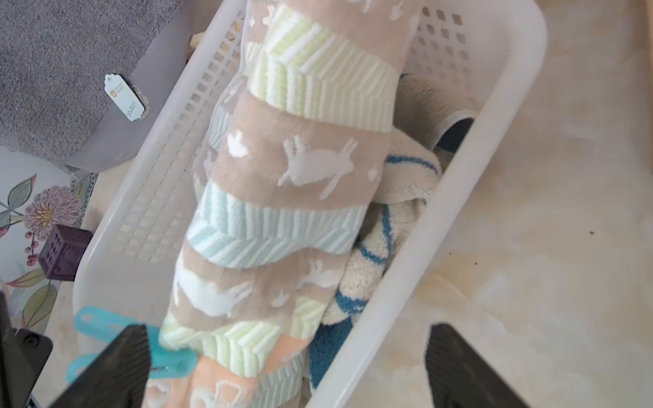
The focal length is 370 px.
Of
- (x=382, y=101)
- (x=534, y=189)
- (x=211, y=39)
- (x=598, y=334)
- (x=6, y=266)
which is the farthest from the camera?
(x=6, y=266)

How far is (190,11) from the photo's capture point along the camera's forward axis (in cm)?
42.1

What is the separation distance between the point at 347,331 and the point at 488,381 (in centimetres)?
15.9

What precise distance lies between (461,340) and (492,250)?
0.181 metres

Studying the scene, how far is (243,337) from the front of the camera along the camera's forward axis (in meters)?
0.166

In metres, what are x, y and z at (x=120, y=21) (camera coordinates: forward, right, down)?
(0.410, -0.257, -0.210)

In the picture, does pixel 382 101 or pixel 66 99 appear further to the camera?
pixel 66 99

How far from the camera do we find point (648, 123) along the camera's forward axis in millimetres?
227

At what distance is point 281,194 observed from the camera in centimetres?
14.0

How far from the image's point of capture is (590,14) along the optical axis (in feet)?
0.822

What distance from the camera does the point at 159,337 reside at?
160 millimetres

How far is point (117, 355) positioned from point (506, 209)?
9.42 inches

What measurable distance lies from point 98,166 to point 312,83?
1.841ft

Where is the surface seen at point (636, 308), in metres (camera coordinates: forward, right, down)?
(0.218, 0.155, 0.047)

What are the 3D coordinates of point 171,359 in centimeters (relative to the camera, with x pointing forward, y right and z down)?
(16.0, -6.5, 5.9)

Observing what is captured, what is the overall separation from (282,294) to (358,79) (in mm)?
94

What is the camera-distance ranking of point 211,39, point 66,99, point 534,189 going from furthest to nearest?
point 66,99 > point 211,39 > point 534,189

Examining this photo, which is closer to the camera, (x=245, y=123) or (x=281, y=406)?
(x=245, y=123)

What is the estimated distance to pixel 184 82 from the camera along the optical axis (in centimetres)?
31.1

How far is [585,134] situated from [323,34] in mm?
198

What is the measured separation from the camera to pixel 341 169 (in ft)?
0.510

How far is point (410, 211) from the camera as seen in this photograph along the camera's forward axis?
215mm

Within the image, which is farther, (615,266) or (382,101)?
(615,266)
